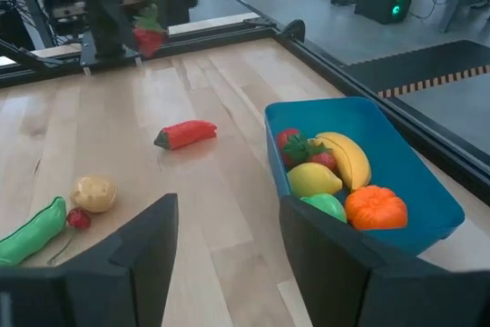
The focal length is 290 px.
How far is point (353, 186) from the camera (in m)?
0.308
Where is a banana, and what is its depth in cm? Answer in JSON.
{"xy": [348, 154], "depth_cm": 32.7}
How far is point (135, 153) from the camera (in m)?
0.411
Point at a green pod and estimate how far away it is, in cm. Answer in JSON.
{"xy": [6, 252], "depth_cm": 27.8}
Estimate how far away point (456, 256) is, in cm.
26.4
